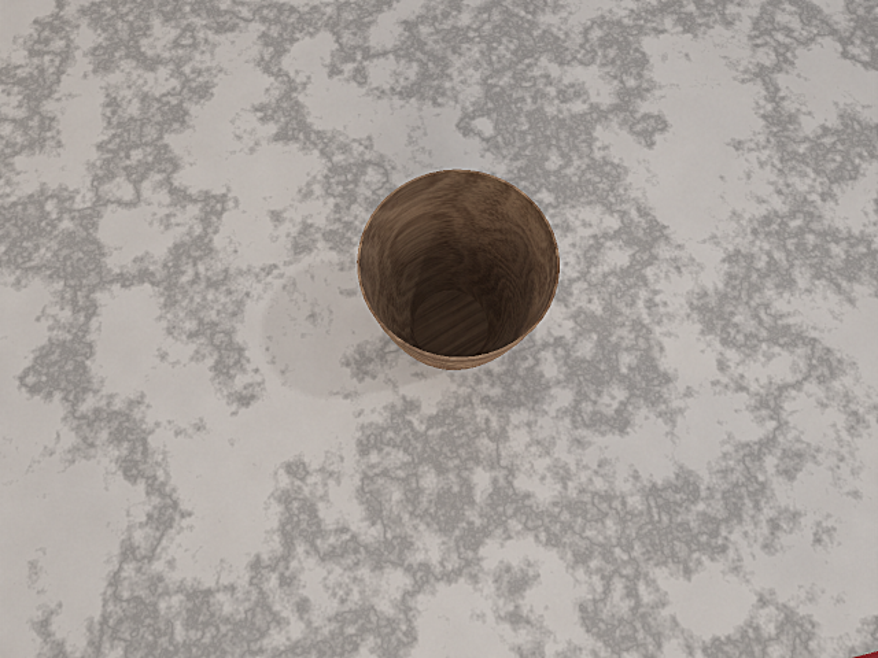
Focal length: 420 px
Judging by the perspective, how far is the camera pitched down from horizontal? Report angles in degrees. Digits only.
77
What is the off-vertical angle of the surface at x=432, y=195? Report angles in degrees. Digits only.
2
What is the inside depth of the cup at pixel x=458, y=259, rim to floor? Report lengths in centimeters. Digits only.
14
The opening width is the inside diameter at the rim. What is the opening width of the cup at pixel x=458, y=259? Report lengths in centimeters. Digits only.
9
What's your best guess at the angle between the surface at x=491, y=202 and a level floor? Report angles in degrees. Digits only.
88
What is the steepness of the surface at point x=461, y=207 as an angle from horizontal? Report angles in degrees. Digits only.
87
